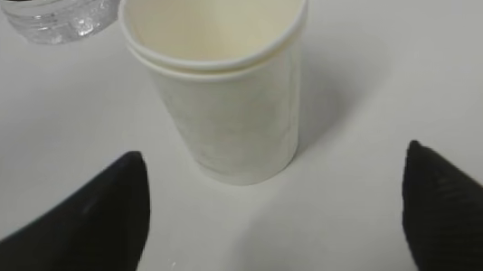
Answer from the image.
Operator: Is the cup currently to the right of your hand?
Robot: no
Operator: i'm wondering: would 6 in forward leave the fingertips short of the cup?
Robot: no
